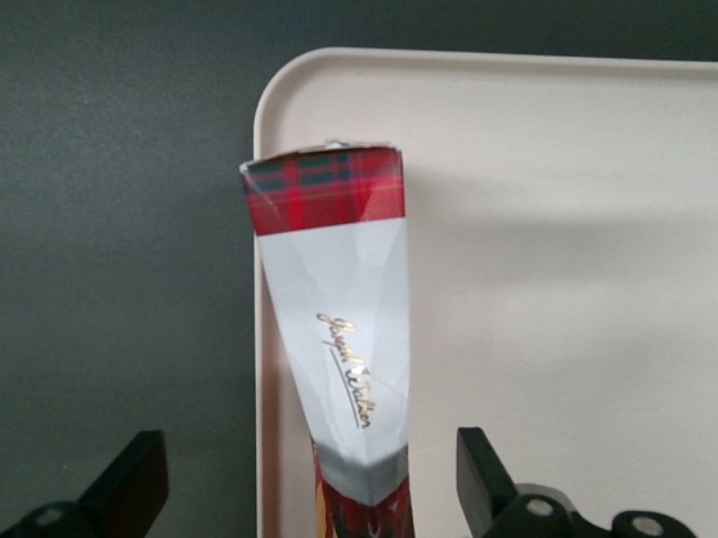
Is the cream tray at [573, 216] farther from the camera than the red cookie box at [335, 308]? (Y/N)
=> Y
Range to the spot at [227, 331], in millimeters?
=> 237mm
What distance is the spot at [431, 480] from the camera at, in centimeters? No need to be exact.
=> 25cm
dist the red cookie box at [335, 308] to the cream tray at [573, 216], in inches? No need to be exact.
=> 6in
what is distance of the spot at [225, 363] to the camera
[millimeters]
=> 240mm
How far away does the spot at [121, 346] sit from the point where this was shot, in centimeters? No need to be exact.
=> 24cm
